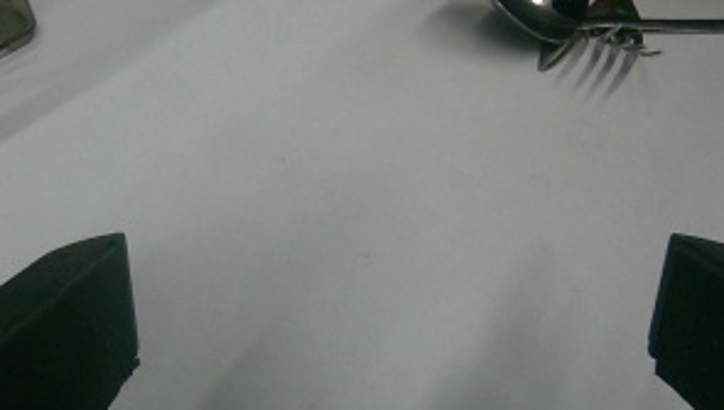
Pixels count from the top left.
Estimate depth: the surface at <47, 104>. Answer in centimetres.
Approximately 16.0 cm.
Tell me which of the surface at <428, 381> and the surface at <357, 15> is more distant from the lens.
The surface at <357, 15>.
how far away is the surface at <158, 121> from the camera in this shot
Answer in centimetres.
Close to 16.2 cm.
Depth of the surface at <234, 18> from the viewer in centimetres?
Roughly 19.7 cm.
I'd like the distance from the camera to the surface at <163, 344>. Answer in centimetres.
It's 12.2 cm away.
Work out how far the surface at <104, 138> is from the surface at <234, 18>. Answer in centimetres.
~7.1 cm
